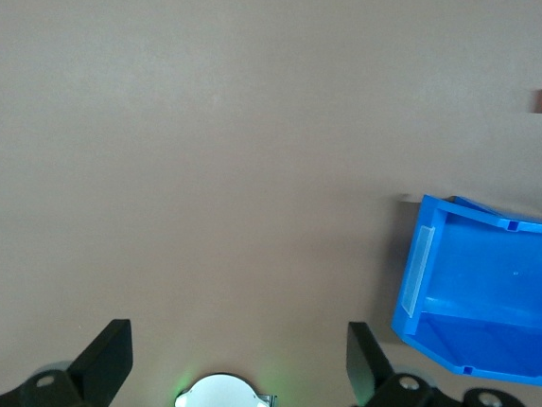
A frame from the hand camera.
From the camera, how far is the spot at pixel (198,402)? Give it in cm.
Answer: 69.9 cm
Determine the distance from the spot at pixel (297,117) to the spot at pixel (198,402). Give it in cm.
Answer: 56.5 cm
distance the spot at pixel (346,325) and the spot at pixel (323,170)
Give it in cm.
Answer: 29.3 cm
Let me check the distance from the spot at pixel (366,200) to the spot at pixel (242,172). Give it in cm.
Answer: 21.8 cm
how about the spot at pixel (323,170), is it farther than 100 cm from the camera
Yes or no?
Answer: no
the depth at the spot at pixel (297,117)? Give it in cm.
Answer: 60.8 cm
Estimate depth: the spot at pixel (366,200). Give it in cm.
Answer: 63.5 cm
